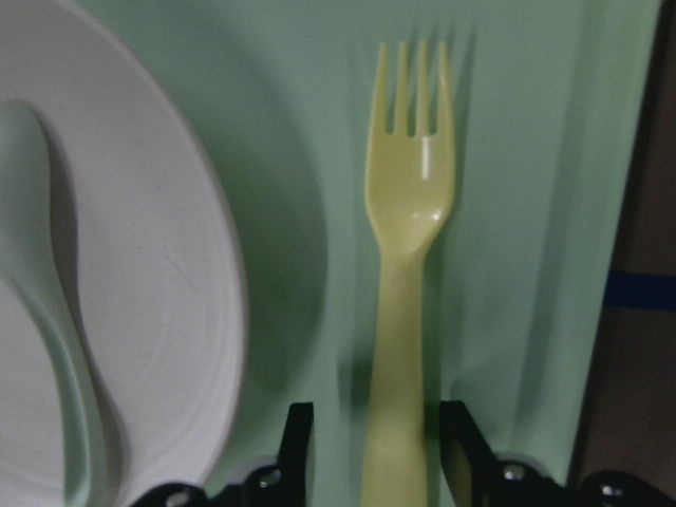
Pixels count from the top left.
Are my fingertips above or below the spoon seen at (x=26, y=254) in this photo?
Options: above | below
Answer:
below
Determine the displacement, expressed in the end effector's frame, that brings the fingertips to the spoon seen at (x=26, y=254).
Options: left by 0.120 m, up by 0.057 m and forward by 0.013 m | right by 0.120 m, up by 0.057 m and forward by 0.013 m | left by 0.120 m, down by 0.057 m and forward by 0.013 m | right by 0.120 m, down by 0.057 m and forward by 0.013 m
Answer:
left by 0.120 m, up by 0.057 m and forward by 0.013 m
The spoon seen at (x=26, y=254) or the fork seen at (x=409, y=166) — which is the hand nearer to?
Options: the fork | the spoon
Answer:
the fork
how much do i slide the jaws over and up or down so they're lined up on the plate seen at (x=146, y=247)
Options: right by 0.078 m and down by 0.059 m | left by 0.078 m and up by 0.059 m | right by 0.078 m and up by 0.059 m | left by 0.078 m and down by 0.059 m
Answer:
left by 0.078 m and up by 0.059 m
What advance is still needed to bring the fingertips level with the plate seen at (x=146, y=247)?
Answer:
0.013 m.
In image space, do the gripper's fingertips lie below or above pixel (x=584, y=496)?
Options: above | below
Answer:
above
